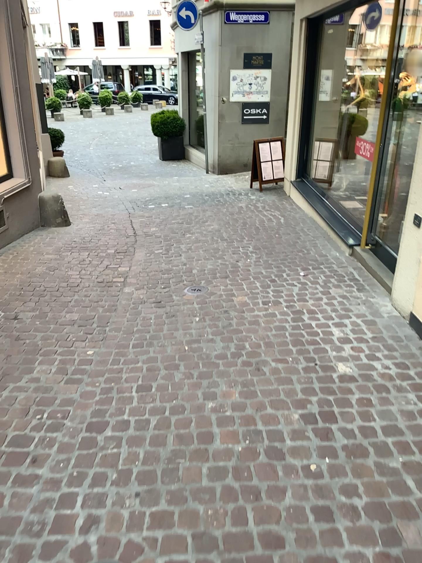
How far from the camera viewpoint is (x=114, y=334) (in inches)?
127

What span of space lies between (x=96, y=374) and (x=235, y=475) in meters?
1.12

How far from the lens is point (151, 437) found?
2.19 metres

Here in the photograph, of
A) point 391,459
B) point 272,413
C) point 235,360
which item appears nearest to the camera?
point 391,459

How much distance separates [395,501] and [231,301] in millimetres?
2089

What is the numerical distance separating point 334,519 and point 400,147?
3.20 meters

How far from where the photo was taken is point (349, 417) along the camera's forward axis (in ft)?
7.50

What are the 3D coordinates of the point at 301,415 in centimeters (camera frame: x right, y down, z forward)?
(45, 69, 232)

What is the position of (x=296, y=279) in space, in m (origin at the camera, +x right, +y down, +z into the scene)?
(0.76, 0.03, 4.11)

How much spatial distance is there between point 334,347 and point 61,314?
198 centimetres

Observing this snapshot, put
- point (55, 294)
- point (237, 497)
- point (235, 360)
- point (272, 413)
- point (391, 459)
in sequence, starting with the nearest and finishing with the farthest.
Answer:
point (237, 497) < point (391, 459) < point (272, 413) < point (235, 360) < point (55, 294)

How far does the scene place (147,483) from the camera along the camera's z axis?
1.92 meters

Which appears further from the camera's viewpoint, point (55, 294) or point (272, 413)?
point (55, 294)

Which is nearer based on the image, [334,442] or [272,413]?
[334,442]

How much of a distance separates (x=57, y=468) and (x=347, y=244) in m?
3.69

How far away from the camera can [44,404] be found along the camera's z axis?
2445 mm

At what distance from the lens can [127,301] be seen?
376 centimetres

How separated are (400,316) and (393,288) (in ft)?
0.91

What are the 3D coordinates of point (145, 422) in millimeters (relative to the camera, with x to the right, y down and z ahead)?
(-320, 724, 2307)

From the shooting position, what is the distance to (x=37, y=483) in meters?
1.94

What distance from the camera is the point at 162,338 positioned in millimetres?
3150

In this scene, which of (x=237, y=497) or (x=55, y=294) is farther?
(x=55, y=294)

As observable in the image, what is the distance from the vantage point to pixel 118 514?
1.77m
